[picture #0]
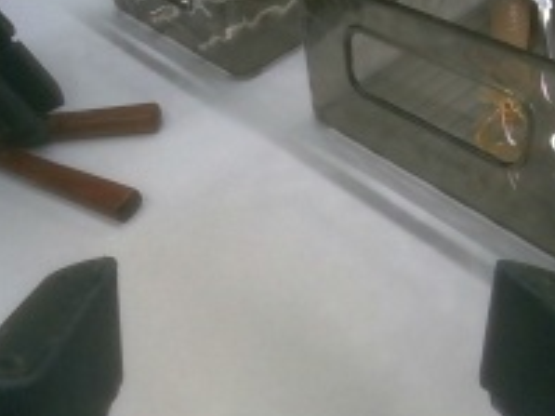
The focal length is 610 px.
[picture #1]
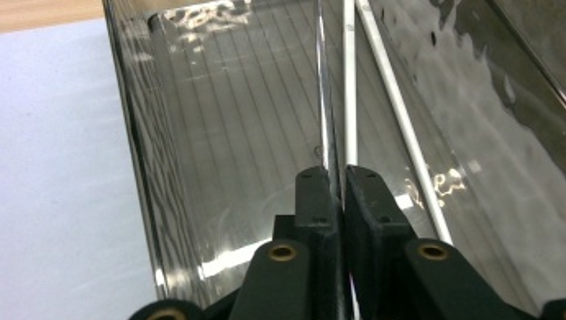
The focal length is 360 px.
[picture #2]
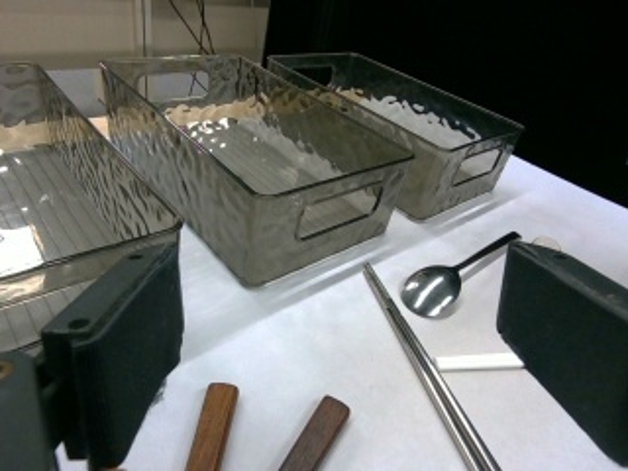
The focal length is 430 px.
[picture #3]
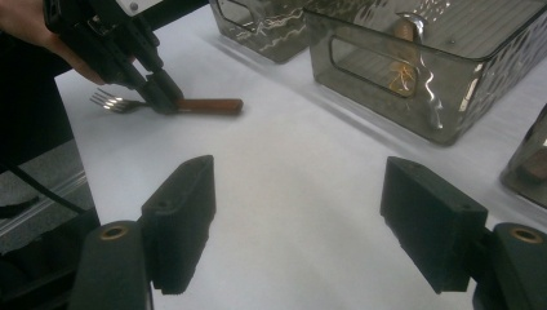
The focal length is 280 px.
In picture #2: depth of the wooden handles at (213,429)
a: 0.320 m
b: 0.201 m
b: 0.201 m
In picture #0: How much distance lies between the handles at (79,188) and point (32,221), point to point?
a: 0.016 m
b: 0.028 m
b: 0.028 m
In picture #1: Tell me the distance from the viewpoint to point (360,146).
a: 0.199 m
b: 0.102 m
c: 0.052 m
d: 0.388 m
a: 0.199 m
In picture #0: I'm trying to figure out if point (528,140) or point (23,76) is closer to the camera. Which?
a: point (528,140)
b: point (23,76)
a: point (528,140)
